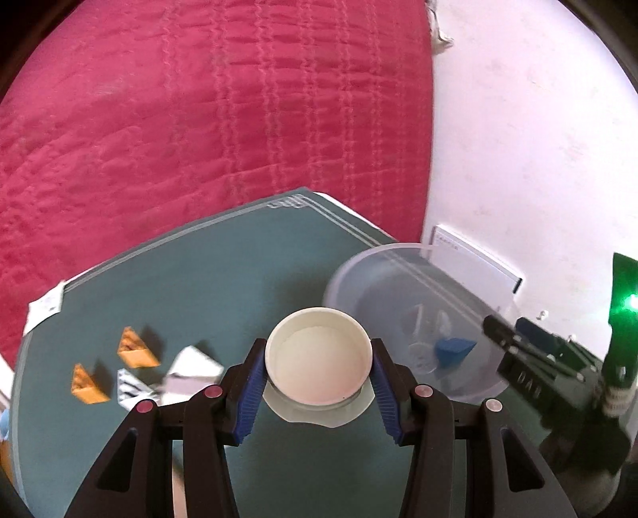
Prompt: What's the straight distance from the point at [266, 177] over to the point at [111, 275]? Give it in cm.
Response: 39.9cm.

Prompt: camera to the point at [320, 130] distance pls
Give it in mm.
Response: 520mm.

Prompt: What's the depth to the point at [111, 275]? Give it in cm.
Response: 34.0cm.

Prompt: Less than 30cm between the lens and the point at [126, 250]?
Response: No.

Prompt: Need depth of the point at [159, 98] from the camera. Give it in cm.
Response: 29.9cm.

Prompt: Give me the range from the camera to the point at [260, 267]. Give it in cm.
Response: 34.2cm.

